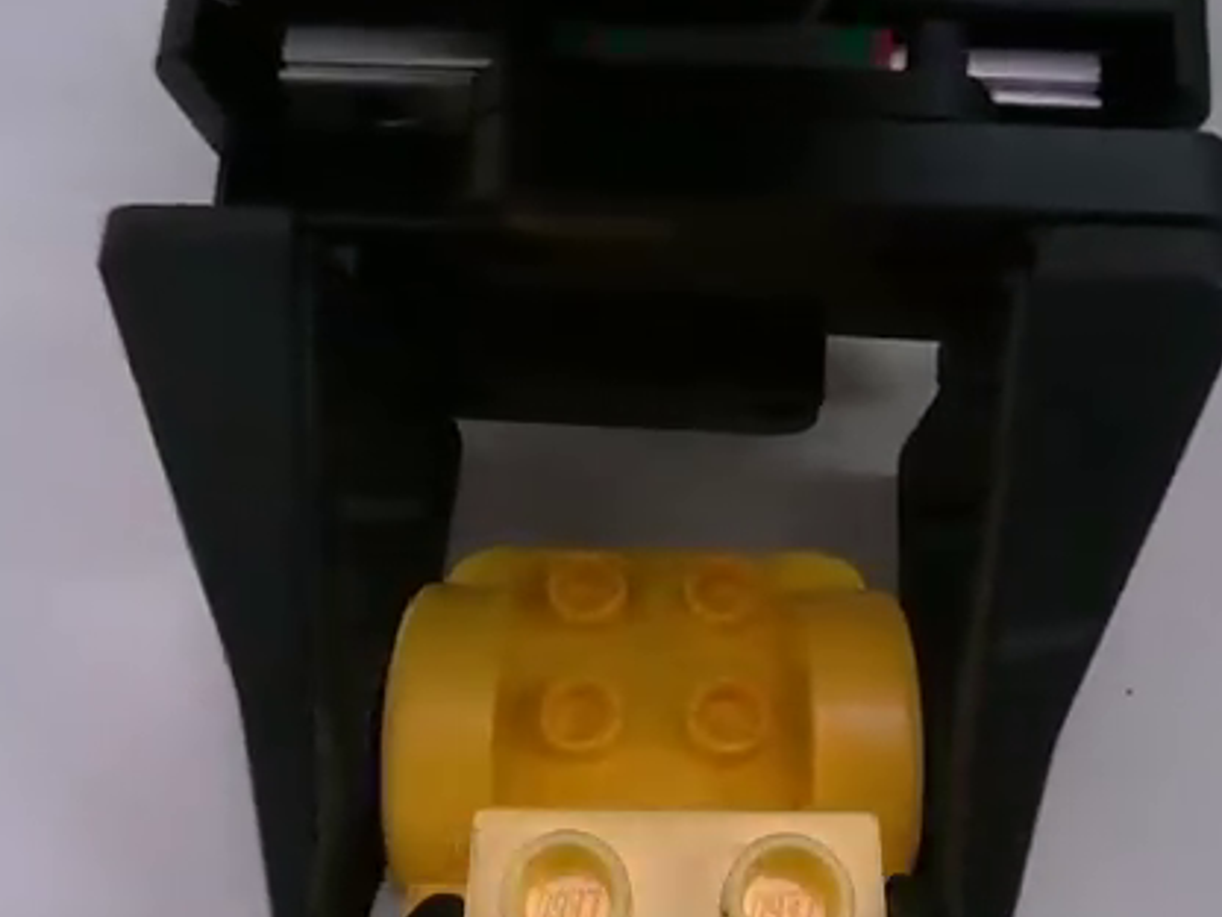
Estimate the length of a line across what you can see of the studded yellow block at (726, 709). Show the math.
Actual size ≈ 5.6 cm
Endpoints: (384, 728), (918, 699)
Apparent size = √((918 - 384)² + (728 - 699)²) = 535 px
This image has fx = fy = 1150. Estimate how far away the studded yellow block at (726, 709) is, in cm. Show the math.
Depth = focal length · actual size / apparent size = 1150 · 5.6 / 535 = 12.0 cm
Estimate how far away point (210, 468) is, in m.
0.106
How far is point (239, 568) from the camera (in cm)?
10.9
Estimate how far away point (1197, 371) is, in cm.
9.9
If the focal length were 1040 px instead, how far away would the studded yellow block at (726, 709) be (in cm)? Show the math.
Depth = focal length · actual size / apparent size = 1040 · 5.6 / 535 = 10.9 cm
